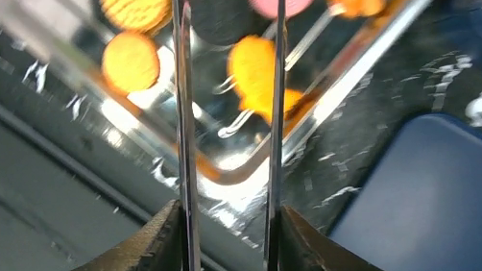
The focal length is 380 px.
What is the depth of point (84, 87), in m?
0.277
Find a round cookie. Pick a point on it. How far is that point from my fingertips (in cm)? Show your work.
Where the fingertips would meet: pixel (230, 211), depth ≈ 14.9 cm
Round cookie: pixel (130, 64), depth ≈ 26.7 cm
Ahead = object depth − fingertip depth = 26.7 − 14.9 = 11.8 cm
Right of the fingertips ≈ -7.3 cm
Down from the fingertips ≈ -8.9 cm
Total distance = √(ahead² + right² + down²) = √(11.8² + (-7.3)² + (-8.9)²) = 16.5 cm
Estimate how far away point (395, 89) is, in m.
0.256
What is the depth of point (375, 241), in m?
0.282
